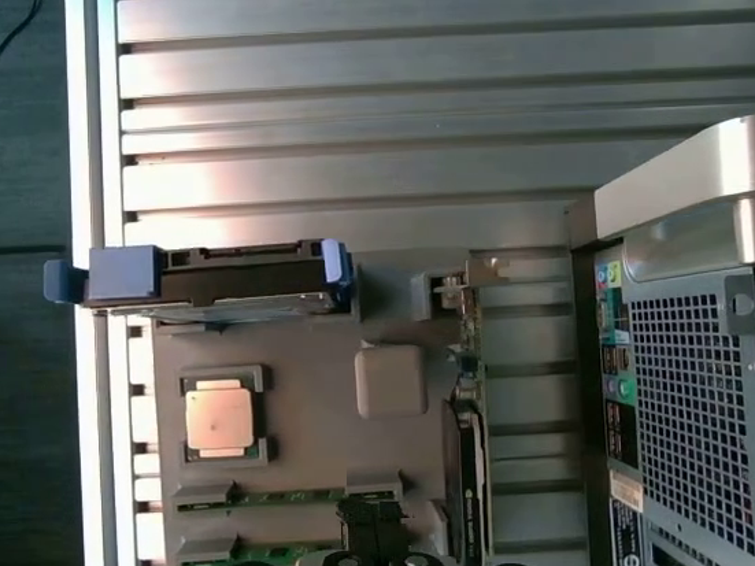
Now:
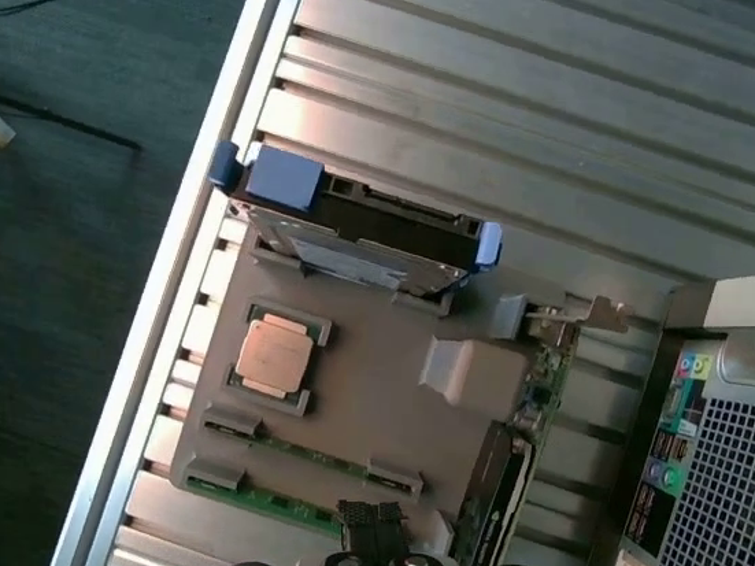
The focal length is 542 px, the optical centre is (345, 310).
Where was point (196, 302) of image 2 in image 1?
[131, 394]
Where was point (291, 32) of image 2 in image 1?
[122, 107]
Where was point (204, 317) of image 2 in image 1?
[144, 406]
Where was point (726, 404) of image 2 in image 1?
[643, 304]
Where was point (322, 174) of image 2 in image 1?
[156, 255]
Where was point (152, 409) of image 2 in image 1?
[129, 509]
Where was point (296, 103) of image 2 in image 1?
[153, 172]
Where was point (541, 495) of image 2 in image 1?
[521, 447]
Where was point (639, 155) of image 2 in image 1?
[489, 97]
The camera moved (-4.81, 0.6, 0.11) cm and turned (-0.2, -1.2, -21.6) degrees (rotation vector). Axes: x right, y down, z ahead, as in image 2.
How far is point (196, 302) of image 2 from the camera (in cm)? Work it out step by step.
In image 1: (131, 394)
Lens distortion: small
With the camera's turn undone = (131, 394) rotated by (0.2, 1.2, 21.6) degrees = (128, 310)
Parallax in x = 128 - 196 = -68 px
Pixels from centre = 128 - 345 = -217 px
Depth = (focal length * move right - pixels from centre * move ahead) / parallax = (542 * (-4.81) - (-217) * 0.11) / (-68) = (-2607.02 - (-23.87)) / (-68) = -2583.15 / (-68) = 38.0 cm
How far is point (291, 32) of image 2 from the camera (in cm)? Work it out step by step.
In image 1: (122, 107)
Lens distortion: small
With the camera's turn undone = (122, 107) rotated by (0.2, 1.2, 21.6) degrees = (224, 41)
Parallax in x = 224 - 291 = -67 px
Pixels from centre = 224 - 345 = -121 px
Depth = (focal length * move right - pixels from centre * move ahead) / parallax = (542 * (-4.81) - (-121) * 0.11) / (-67) = (-2607.02 - (-13.31)) / (-67) = -2593.71 / (-67) = 38.7 cm
